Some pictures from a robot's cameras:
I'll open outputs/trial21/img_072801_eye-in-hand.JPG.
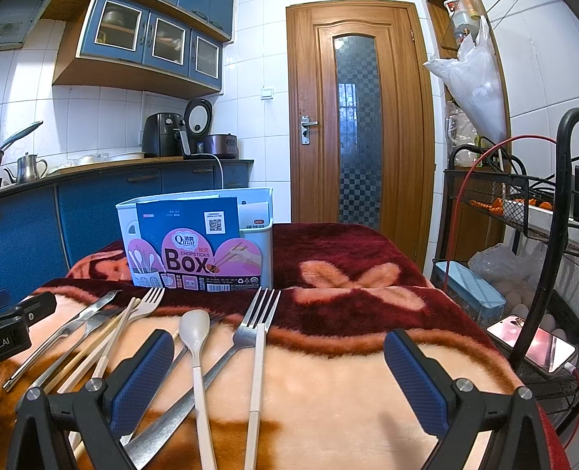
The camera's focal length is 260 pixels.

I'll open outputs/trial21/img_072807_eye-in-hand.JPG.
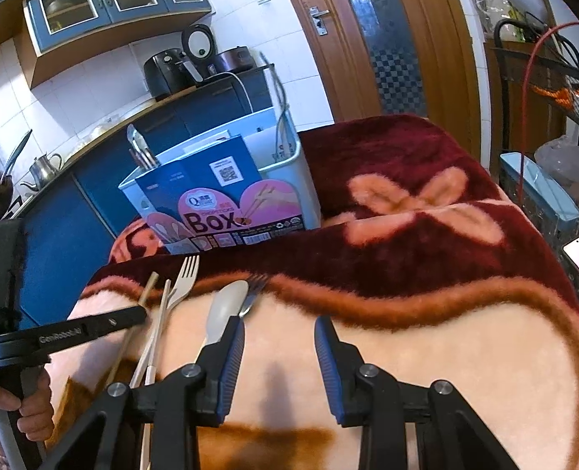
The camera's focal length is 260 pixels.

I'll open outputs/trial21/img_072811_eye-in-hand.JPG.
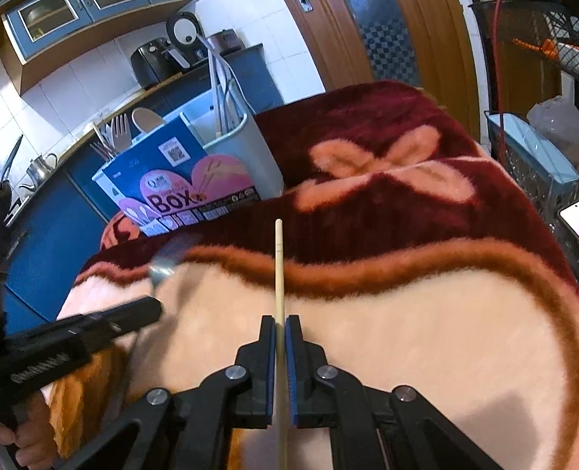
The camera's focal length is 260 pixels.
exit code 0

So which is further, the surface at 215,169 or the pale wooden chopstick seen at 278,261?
the surface at 215,169
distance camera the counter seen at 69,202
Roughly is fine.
roughly 2 feet
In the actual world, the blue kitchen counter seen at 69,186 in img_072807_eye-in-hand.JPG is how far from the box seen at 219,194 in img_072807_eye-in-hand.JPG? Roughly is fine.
roughly 2 feet
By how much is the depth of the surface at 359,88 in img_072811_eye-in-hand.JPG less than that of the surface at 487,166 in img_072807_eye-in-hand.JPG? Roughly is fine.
2 feet
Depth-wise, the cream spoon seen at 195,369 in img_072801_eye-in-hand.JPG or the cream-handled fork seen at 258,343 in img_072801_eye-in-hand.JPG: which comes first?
the cream spoon
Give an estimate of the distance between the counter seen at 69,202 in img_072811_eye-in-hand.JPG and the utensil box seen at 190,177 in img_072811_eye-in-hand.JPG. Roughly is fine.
roughly 2 feet
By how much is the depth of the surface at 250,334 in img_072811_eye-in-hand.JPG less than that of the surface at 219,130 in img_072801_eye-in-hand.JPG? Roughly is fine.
5 feet
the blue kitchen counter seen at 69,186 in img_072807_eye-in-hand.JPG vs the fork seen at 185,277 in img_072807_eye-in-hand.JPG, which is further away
the blue kitchen counter
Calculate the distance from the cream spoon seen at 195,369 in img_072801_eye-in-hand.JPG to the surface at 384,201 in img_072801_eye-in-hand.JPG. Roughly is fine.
roughly 5 feet
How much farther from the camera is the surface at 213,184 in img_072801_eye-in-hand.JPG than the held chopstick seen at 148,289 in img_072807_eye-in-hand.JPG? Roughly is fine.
3 feet
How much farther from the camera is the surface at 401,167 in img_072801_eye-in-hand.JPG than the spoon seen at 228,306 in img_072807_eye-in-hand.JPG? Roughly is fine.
4 feet
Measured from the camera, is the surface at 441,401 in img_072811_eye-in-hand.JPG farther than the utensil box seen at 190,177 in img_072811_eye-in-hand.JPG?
no
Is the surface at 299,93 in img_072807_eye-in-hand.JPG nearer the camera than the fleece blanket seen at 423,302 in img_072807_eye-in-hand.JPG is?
no
